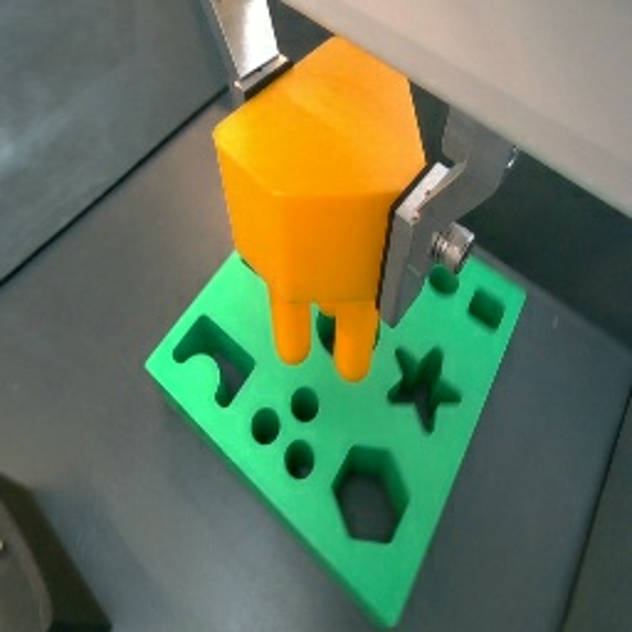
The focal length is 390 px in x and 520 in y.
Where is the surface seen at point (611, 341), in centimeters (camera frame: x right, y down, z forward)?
(28.6, 1.9, 36.1)

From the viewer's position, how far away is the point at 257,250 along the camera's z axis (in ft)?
0.462

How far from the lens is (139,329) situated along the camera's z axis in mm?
377

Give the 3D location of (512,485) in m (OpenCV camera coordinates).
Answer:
(0.165, 0.103, 0.310)

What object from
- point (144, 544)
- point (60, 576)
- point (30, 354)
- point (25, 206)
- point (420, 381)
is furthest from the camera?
point (25, 206)

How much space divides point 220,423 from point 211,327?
2.91 inches

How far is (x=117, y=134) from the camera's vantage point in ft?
1.508

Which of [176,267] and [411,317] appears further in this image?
[176,267]

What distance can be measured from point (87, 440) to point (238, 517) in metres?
0.144

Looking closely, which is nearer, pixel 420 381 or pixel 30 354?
pixel 420 381

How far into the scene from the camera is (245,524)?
0.989 ft

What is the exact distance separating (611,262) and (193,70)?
0.497m

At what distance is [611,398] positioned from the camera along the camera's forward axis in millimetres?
339

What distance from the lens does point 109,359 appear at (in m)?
0.363

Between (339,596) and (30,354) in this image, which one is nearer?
(339,596)

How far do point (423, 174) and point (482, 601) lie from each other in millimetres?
264

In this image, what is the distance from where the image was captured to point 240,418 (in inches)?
11.24

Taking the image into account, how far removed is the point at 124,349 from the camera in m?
0.368

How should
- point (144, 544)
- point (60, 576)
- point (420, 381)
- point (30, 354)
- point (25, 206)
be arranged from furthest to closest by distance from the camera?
point (25, 206) → point (30, 354) → point (420, 381) → point (144, 544) → point (60, 576)

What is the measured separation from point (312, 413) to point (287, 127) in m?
0.216

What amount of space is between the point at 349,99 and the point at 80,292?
0.365 m

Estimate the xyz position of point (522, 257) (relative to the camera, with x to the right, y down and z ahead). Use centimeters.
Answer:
(21.2, -4.3, 38.1)

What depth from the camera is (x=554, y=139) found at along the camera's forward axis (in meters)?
0.063
